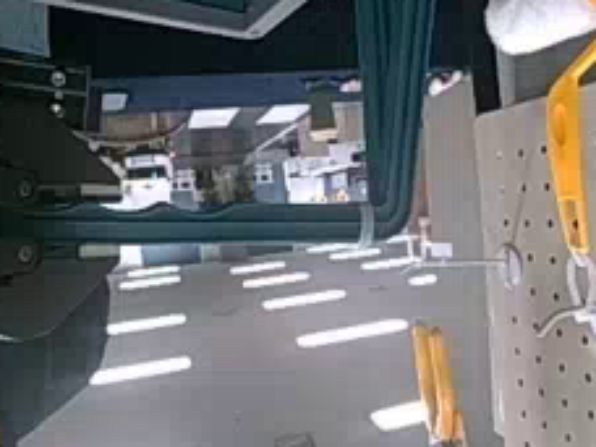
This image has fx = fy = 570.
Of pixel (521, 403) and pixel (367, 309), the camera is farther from pixel (367, 309).
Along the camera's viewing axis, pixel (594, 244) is 378 millimeters out.
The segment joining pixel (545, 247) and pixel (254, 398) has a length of 3537 millimeters.
